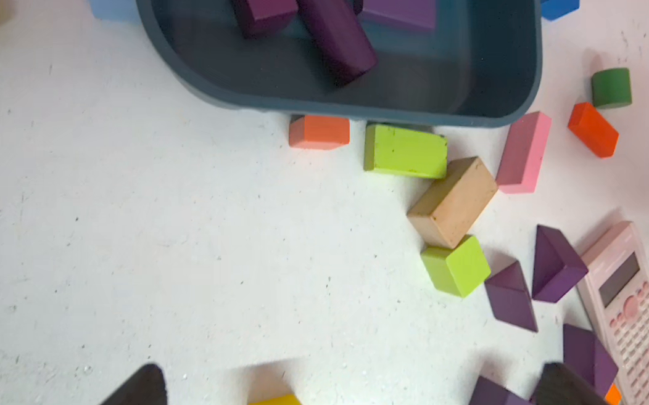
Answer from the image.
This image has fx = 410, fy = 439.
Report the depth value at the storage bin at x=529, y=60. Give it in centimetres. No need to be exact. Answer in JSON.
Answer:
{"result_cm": 26}
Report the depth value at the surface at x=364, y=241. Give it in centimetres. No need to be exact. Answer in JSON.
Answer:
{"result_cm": 28}
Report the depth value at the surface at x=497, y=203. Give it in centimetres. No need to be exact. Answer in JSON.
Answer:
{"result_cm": 32}
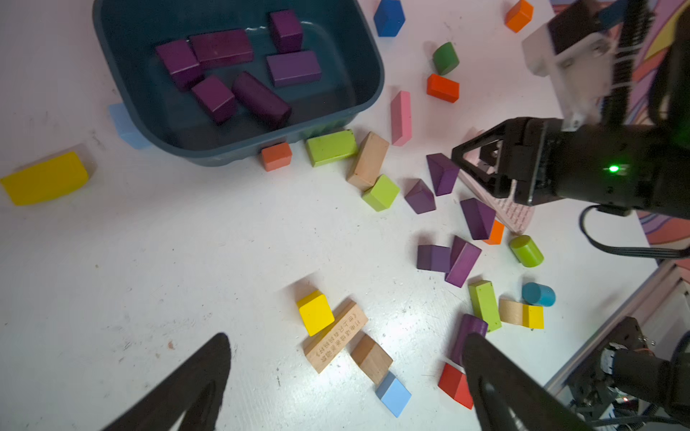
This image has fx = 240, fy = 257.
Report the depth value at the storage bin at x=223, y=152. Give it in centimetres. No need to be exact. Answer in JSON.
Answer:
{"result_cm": 20}
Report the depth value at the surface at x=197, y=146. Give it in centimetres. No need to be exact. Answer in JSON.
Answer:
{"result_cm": 26}
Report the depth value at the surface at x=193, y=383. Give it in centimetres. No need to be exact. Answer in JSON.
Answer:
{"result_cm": 7}
